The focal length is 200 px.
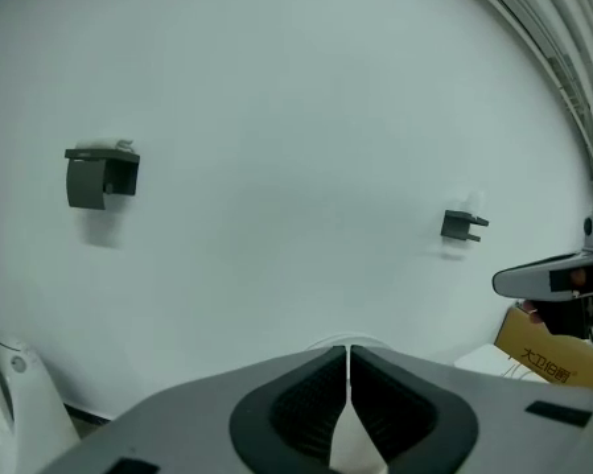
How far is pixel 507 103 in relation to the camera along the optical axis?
0.541 metres

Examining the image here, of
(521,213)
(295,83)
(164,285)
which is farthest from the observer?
(521,213)

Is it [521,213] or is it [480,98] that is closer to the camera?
[480,98]

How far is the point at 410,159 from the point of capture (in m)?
0.541

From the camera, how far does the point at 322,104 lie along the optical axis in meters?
0.485

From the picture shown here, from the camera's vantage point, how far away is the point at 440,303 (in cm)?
65.4

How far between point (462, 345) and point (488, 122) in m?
1.135

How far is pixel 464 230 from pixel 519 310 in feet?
2.834

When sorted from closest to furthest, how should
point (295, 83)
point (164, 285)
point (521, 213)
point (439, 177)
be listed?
point (295, 83) < point (164, 285) < point (439, 177) < point (521, 213)

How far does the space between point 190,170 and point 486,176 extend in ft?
3.470

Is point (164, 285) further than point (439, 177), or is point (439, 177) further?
point (439, 177)

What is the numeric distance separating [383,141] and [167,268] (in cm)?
69.5

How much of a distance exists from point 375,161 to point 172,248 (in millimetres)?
600

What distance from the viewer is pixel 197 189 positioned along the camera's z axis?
48.8cm

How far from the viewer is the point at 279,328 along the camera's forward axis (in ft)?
1.890

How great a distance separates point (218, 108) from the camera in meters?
0.459

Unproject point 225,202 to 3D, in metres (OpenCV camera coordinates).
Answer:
(-0.178, -0.085, 0.503)

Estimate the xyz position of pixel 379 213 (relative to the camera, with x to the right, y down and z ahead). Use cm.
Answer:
(24.5, -7.4, 55.9)

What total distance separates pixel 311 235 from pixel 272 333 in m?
0.316

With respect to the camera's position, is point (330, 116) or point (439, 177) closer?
point (330, 116)

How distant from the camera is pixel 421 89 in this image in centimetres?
49.9

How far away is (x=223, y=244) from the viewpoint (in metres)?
0.520

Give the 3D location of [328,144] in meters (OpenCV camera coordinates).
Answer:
(0.076, -0.248, 0.507)
